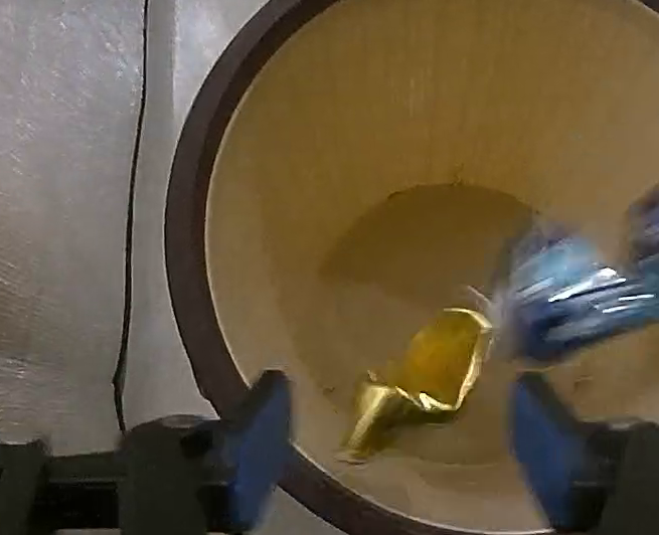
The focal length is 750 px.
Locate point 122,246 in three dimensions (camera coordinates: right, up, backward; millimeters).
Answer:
(-134, 12, -471)

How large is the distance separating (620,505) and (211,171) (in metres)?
0.218

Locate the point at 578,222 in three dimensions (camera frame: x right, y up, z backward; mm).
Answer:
(159, 28, -464)

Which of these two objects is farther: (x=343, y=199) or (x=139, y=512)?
(x=343, y=199)

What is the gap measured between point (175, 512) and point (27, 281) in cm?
28.4

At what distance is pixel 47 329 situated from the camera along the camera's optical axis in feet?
1.157

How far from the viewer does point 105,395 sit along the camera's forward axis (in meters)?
0.418

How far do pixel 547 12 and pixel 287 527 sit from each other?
0.364 meters

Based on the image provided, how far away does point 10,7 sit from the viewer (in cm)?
32.5

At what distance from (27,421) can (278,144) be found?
0.171 metres

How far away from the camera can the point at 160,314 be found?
20.56 inches

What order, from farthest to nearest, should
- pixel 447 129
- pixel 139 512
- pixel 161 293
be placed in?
pixel 161 293, pixel 447 129, pixel 139 512

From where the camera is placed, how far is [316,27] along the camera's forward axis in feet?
0.952

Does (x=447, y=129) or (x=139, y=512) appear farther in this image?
(x=447, y=129)

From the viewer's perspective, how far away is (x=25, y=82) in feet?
1.126

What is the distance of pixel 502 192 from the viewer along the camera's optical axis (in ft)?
1.692

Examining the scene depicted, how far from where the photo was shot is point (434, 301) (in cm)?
50.7

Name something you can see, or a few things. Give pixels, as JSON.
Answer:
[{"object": "crushed blue Pepsi can", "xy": [614, 285]}, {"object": "crumpled gold wrapper", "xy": [424, 381]}, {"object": "black cable", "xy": [138, 136]}]
